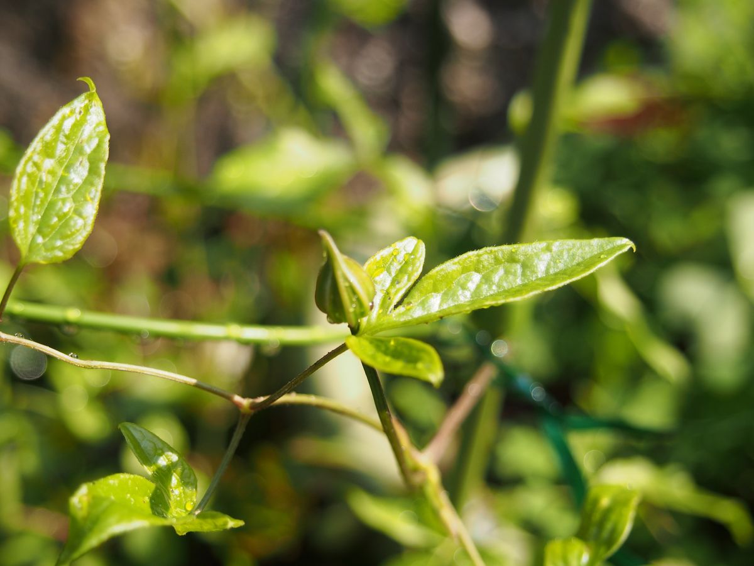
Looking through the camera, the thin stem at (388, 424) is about 0.193m away.
